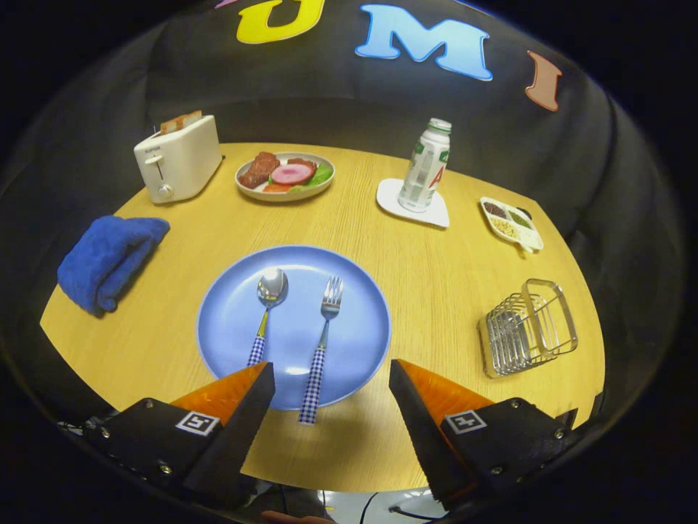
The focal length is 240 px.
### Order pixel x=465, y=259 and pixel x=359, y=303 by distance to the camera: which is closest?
Pixel x=359, y=303

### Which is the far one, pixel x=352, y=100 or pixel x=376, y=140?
Pixel x=376, y=140

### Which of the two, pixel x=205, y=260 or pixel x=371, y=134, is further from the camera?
Pixel x=371, y=134

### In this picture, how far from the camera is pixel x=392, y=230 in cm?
40.0 centimeters

